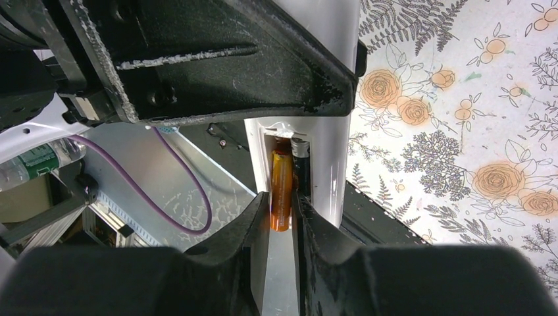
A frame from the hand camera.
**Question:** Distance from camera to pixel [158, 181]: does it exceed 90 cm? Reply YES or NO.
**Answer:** NO

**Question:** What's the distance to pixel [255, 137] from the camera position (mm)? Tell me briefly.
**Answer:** The range from the camera to pixel [255, 137] is 130 mm.

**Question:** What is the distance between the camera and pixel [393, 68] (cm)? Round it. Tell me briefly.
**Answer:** The distance from the camera to pixel [393, 68] is 28 cm.

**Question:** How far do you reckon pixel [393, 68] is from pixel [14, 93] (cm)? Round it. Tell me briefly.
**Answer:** In the real scene, pixel [393, 68] and pixel [14, 93] are separated by 29 cm, point to point.

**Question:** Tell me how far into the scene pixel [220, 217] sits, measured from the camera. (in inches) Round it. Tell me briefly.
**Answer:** The range from the camera to pixel [220, 217] is 20 in.

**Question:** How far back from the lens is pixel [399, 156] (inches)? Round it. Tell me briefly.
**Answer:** In camera coordinates, pixel [399, 156] has a depth of 12 in.

